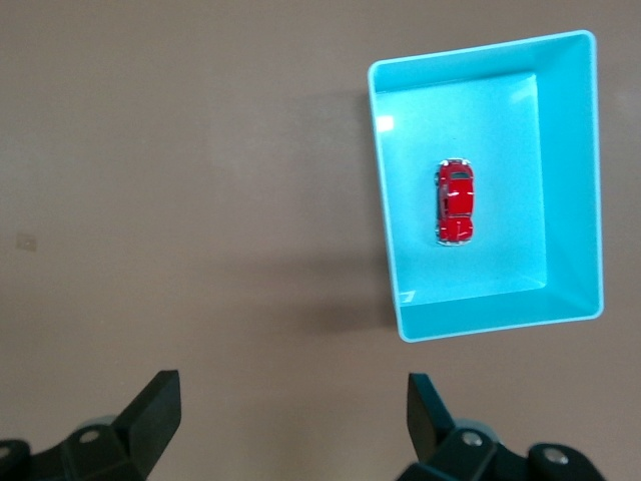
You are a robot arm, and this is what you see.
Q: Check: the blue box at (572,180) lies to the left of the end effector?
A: No.
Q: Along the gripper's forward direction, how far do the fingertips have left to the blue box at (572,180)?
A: 30.7 centimeters.
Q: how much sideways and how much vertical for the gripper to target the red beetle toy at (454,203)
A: 18.1 centimeters to the right; 7.0 centimeters up.
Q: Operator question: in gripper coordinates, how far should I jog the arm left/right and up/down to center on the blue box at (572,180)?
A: 31.3 centimeters to the right; 9.8 centimeters up.
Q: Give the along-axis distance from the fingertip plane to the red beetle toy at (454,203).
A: 33.8 centimeters.
